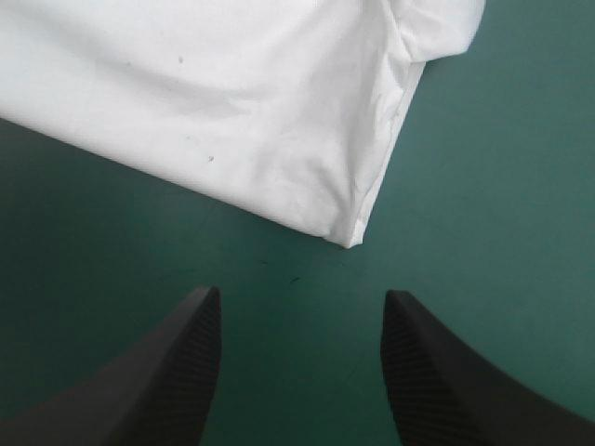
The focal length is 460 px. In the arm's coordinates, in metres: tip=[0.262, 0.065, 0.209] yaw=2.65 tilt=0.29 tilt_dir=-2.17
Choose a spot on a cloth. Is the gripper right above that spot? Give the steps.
Cloth: pixel (265, 106)
Where the gripper would land: (290, 242)
Offset right in the picture ≈ -0.015 m
Offset up in the picture ≈ 0.072 m
Picture right, in the arm's axes = (cos(yaw), sin(yaw)) = (cos(2.65), sin(2.65)) = (-0.882, 0.472)
Picture up, in the arm's axes = (-sin(yaw), cos(yaw)) = (-0.472, -0.882)
Move = offset right × picture right + offset up × picture up = -0.015 × (-0.882, 0.472) + 0.072 × (-0.472, -0.882) = (-0.021, -0.071) m
Goal = tip + move = (0.262, 0.065) + (-0.021, -0.071) = (0.241, -0.006) m
Length of the move = √((-0.021)² + (-0.071)²) = 0.074 m
Lined up (within 0.02 m)? 0.074 ≥ 0.02, so no
